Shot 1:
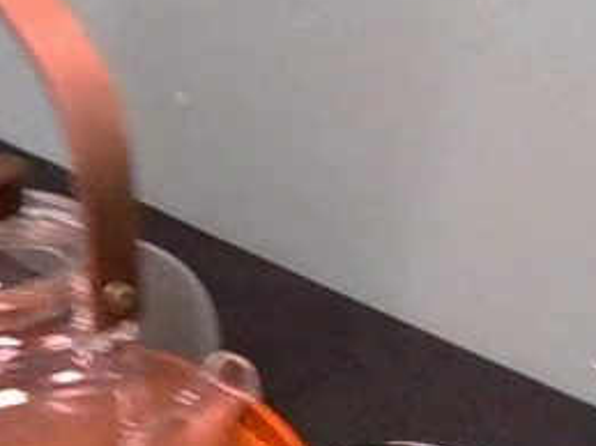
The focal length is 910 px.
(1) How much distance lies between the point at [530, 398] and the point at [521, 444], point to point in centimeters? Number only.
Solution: 3.7
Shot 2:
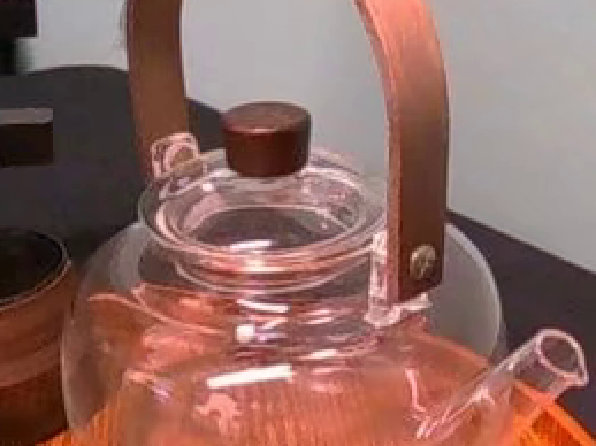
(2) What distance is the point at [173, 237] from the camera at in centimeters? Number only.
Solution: 27.3
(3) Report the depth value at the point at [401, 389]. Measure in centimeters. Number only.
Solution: 24.7
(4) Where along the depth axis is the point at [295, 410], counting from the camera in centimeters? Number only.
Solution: 24.9
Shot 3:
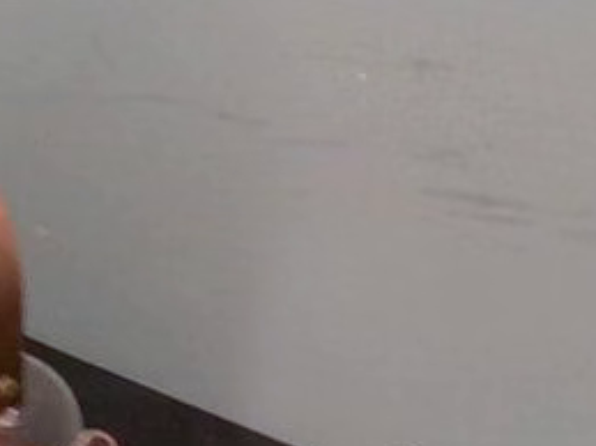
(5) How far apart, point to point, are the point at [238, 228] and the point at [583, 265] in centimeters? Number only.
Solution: 20.7
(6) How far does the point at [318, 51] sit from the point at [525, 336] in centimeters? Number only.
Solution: 18.3
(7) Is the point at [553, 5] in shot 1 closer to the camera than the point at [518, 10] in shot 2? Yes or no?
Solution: Yes.
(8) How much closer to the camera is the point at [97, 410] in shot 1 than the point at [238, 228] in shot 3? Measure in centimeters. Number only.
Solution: 25.5
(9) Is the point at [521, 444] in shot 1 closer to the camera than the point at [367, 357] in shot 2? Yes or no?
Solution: No.
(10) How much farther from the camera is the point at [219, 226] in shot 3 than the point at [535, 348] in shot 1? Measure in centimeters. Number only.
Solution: 11.9
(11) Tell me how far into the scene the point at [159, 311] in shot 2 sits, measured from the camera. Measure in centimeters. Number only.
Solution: 26.9
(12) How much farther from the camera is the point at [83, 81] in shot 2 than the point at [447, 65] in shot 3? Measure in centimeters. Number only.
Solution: 37.4
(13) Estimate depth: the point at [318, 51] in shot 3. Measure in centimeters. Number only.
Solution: 48.6
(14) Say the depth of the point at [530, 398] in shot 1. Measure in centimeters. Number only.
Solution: 40.6
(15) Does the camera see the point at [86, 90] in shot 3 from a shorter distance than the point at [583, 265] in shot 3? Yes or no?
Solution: No.
